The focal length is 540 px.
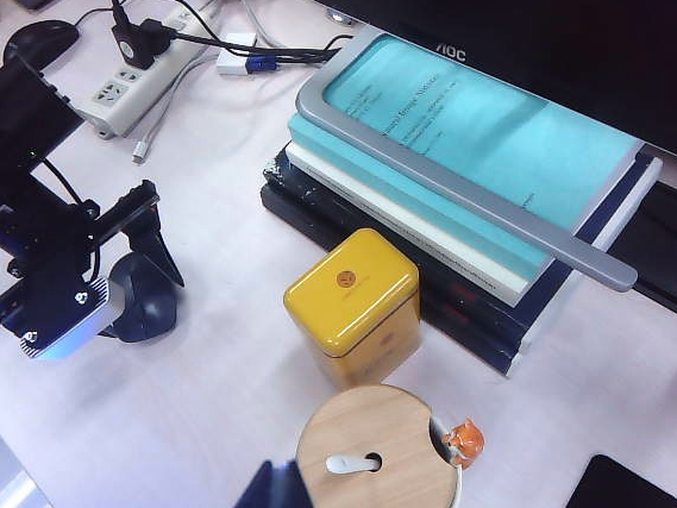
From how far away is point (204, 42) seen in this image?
64.0cm

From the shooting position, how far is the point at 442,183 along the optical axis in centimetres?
42.4

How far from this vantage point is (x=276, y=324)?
501 mm

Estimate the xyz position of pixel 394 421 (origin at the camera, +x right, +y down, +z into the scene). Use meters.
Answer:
(0.037, 0.112, 0.361)

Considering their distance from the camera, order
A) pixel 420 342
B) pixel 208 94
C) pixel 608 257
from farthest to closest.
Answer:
pixel 208 94
pixel 420 342
pixel 608 257

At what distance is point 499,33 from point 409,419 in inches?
9.92

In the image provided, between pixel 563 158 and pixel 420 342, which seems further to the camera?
pixel 420 342

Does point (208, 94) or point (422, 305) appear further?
point (208, 94)

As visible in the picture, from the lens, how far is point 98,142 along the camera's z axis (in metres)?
0.655

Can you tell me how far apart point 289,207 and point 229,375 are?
16.9 centimetres

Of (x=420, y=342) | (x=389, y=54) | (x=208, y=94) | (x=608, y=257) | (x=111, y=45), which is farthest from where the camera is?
(x=111, y=45)

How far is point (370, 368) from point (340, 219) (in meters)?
0.147

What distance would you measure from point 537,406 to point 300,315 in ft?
0.703

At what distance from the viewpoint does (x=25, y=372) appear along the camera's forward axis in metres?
0.512

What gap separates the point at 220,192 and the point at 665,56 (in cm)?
42.9

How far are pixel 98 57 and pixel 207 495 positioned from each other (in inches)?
23.38

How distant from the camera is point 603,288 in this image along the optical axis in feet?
1.553

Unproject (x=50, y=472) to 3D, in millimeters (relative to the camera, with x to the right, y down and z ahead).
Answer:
(-247, 188, 461)

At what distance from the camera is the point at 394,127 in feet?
1.533

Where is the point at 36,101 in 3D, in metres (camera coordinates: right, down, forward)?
(-0.206, -0.104, 0.368)

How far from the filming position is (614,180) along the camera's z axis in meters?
0.443

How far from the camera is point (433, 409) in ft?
1.451
